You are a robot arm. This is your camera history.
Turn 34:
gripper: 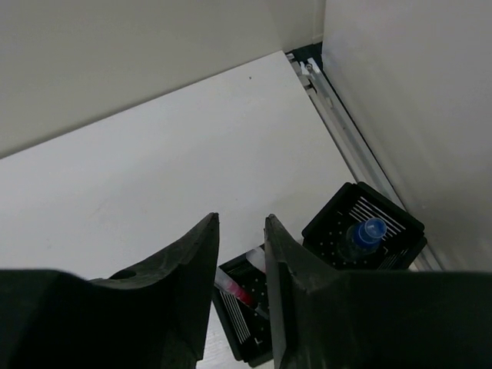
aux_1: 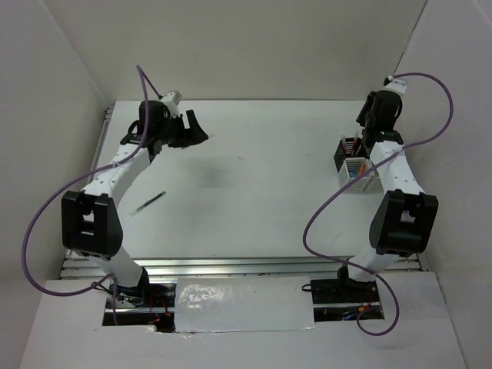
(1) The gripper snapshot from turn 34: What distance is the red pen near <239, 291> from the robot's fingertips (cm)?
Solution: 15.0
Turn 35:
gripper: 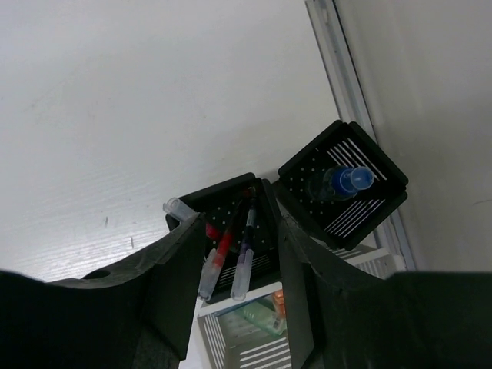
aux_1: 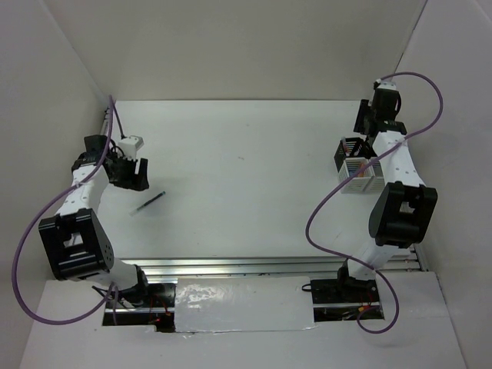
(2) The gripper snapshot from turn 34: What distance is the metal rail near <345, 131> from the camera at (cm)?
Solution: 47.7
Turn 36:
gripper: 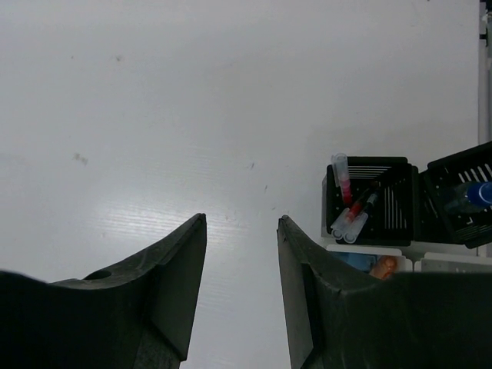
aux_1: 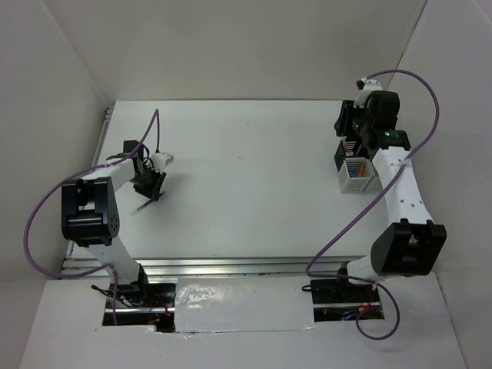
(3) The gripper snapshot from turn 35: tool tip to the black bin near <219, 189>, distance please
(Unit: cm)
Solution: 9.1
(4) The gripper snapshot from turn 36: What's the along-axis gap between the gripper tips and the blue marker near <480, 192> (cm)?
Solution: 9.1
